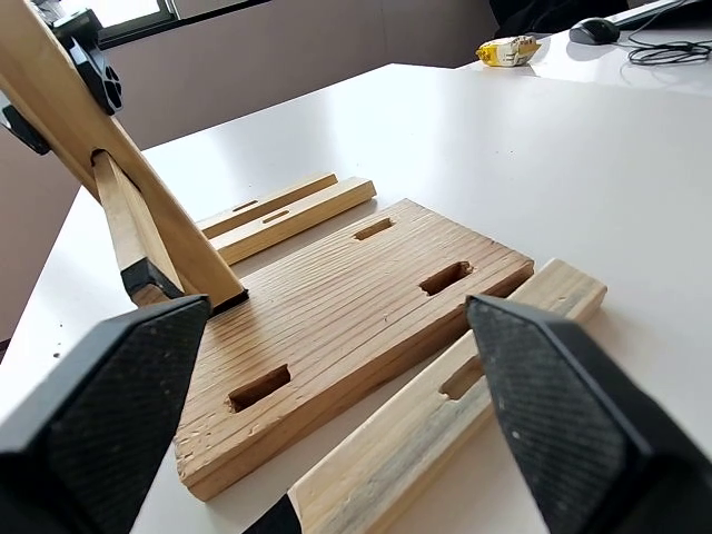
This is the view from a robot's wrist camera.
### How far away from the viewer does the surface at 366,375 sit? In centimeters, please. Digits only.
18.5

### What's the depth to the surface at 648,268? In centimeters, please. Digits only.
21.6

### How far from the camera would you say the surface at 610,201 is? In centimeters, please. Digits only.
27.6

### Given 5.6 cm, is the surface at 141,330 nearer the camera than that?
No.

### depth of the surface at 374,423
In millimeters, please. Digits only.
158

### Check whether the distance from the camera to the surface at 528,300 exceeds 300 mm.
No.

